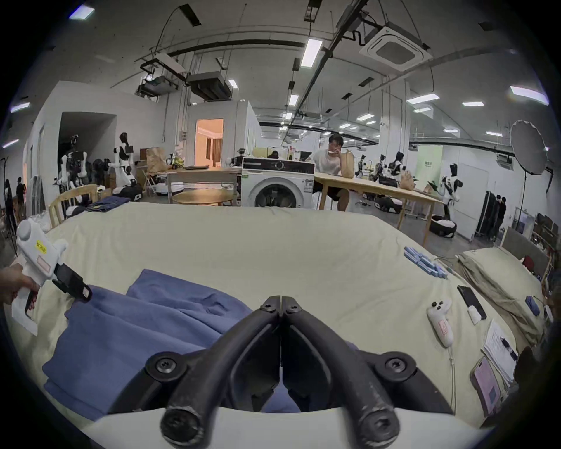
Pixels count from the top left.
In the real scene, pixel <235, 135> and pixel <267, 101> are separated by 242 cm, point to point.
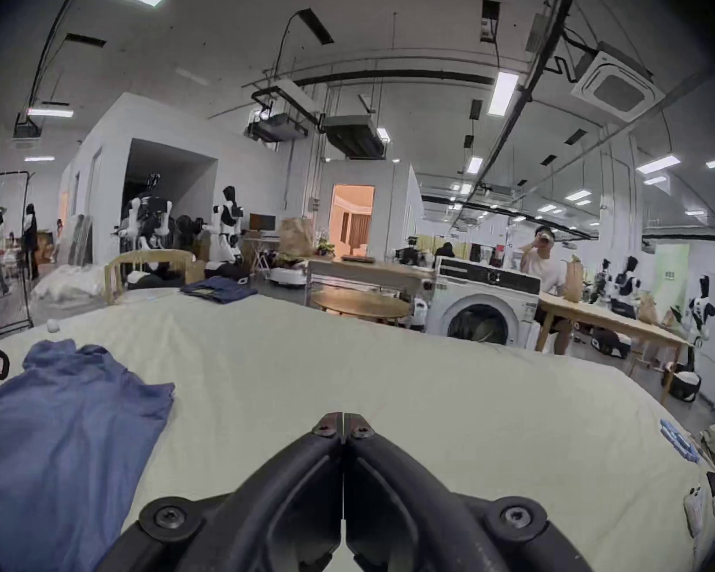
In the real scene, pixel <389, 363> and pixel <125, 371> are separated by 59 cm, point to point.
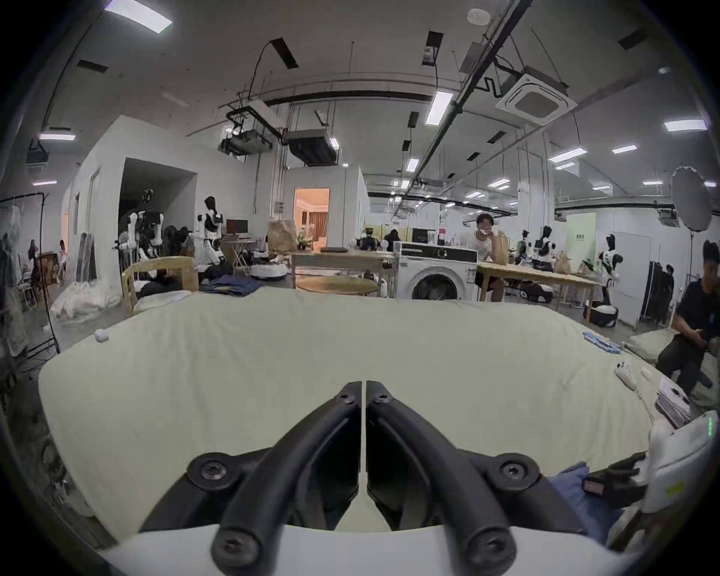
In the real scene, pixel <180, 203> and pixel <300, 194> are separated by 364 cm, point to point.
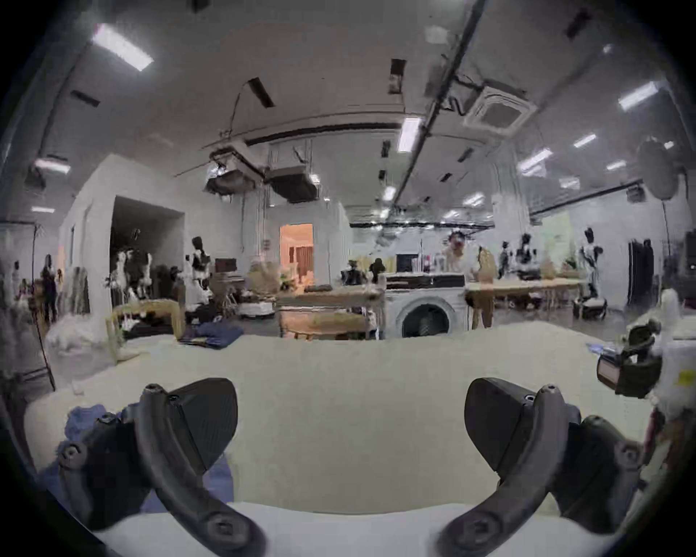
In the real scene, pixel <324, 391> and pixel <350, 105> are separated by 431 cm, point to point.
